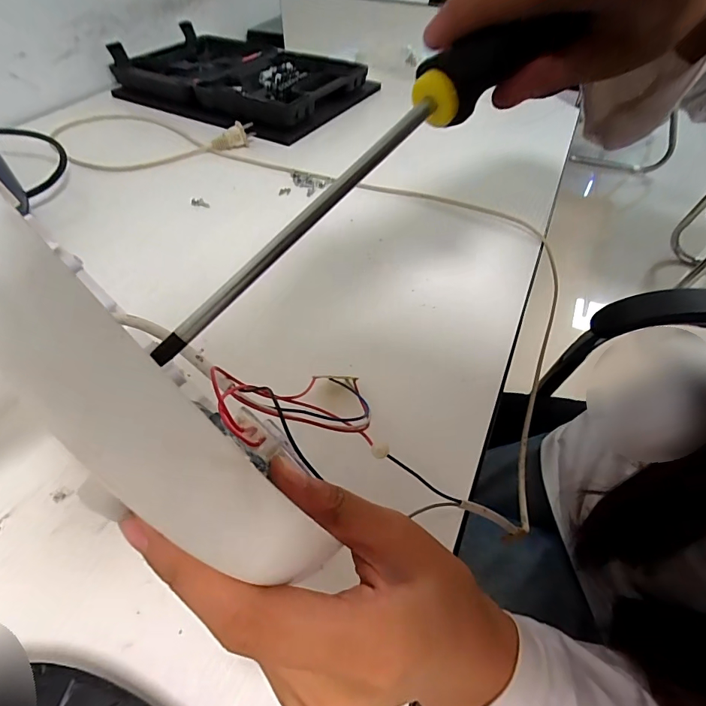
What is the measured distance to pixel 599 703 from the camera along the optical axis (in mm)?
178

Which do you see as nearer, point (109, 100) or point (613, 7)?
point (613, 7)

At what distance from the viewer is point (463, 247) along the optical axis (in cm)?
41.1

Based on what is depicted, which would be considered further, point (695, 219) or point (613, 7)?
point (695, 219)

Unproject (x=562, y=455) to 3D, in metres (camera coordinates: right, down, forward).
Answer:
(0.210, 0.103, 0.421)

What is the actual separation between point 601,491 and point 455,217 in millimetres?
290

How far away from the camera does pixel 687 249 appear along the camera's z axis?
4.768ft

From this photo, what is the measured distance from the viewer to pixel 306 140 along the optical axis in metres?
0.56

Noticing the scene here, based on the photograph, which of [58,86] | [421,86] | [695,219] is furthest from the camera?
[695,219]

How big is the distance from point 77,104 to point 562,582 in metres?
0.87

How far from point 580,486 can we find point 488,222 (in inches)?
10.43

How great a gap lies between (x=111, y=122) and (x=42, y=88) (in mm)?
127

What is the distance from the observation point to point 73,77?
0.63 meters

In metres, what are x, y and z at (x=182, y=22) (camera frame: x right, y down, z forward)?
(-0.297, -0.578, 0.734)

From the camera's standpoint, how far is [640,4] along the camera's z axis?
0.456ft

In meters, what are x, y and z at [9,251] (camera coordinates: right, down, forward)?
(-0.067, -0.020, 0.082)

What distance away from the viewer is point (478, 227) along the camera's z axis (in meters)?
0.42

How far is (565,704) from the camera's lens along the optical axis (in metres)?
0.17

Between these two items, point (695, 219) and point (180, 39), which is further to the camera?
point (695, 219)

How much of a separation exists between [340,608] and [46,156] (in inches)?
24.59

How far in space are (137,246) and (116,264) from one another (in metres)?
0.03

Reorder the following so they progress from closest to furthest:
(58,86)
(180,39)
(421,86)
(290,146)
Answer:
(421,86) → (290,146) → (58,86) → (180,39)

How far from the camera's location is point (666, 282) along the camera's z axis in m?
1.52
